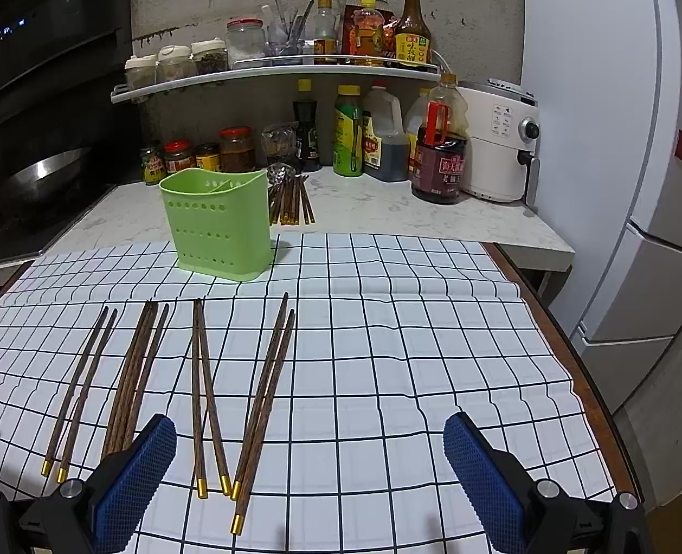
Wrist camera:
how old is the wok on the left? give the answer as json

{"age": null, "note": "can't tell from the photo"}

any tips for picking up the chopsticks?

grip one gently around the middle so it stays balanced and doesn't roll away.

What distance is pixel 513,196 from the camera at in inches? Return JSON.

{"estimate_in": 30}

The green holder at 219,226 vs the checked cloth at 414,361: is the first one farther from the camera? Return JSON.

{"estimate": true}

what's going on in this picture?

a robot's gripper is over a table in a kitchen, with chopsticks laid out on a checked cloth near a green basket, and bottles and jars in the background.

Pixel 320,319 is how far from the desk at 540,397 in inches? Return JSON.

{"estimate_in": 11}

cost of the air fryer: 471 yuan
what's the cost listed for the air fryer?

it's listed at 471 yuan.

